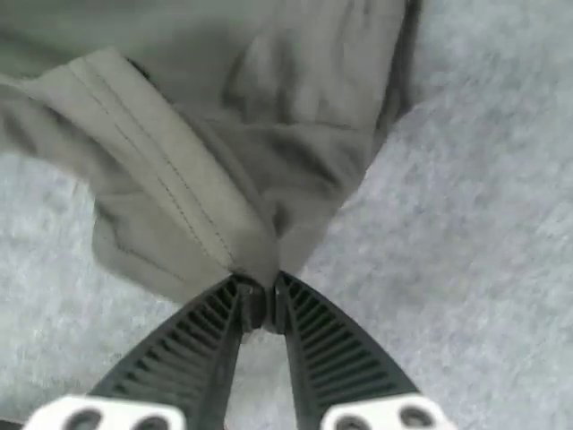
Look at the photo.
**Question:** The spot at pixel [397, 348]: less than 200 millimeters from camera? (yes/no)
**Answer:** No.

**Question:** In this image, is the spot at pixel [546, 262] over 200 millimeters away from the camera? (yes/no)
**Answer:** Yes.

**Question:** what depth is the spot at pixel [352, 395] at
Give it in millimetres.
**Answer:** Approximately 83 millimeters.

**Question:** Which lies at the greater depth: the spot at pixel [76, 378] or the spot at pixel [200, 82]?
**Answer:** The spot at pixel [76, 378].

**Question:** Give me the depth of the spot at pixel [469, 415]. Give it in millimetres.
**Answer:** Approximately 298 millimeters.

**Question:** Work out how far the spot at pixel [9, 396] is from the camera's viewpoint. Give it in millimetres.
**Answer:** Approximately 269 millimeters.

